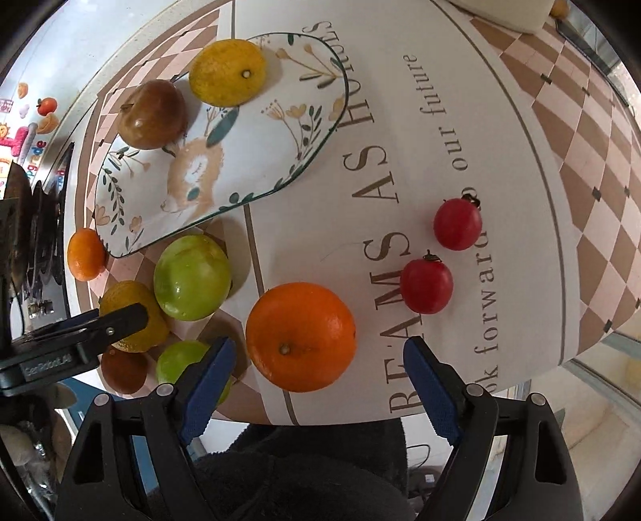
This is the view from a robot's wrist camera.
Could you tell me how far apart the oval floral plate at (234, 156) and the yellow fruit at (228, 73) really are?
6.5 centimeters

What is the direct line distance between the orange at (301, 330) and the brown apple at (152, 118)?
18.9 centimeters

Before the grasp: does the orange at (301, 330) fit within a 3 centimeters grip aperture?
No

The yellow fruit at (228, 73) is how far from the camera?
11.4 centimeters

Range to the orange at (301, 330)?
12.0 centimeters

